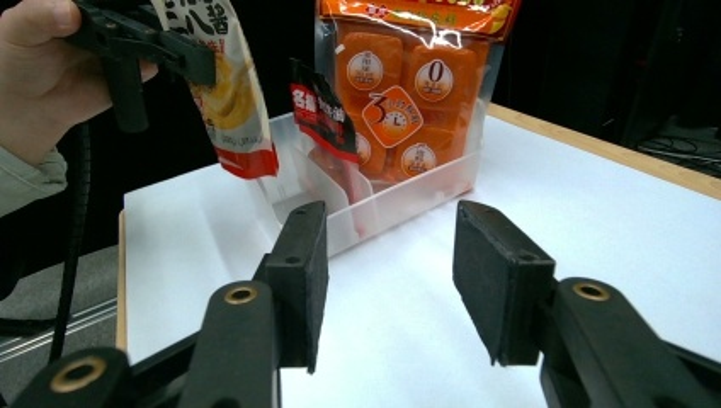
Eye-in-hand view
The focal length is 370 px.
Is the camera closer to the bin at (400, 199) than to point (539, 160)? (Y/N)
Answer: Y
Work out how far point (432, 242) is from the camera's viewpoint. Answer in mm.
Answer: 339 mm
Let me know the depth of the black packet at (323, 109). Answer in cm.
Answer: 31.6 cm
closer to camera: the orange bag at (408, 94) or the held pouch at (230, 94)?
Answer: the held pouch
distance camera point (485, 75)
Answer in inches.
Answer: 13.6 in
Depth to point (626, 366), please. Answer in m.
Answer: 0.051 m
